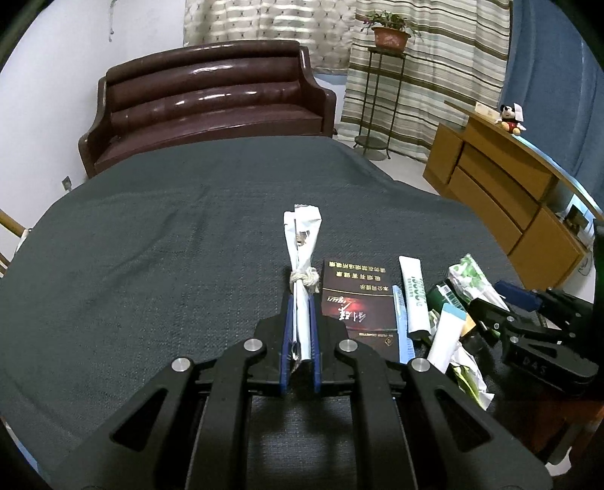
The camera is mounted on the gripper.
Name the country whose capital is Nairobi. Nairobi is the capital of Kenya.
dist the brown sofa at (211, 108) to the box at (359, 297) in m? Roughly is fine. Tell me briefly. Somewhere around 1.9 m.
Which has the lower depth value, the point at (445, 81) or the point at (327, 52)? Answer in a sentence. I'd say the point at (445, 81).
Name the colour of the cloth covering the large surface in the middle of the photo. Dark grey
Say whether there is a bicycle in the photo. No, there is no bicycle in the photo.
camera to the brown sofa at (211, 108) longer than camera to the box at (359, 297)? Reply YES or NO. YES
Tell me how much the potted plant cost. Can't tell from the photo
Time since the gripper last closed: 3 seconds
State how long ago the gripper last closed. 3 seconds
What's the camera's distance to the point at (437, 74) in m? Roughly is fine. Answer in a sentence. It's about 1.3 m away.
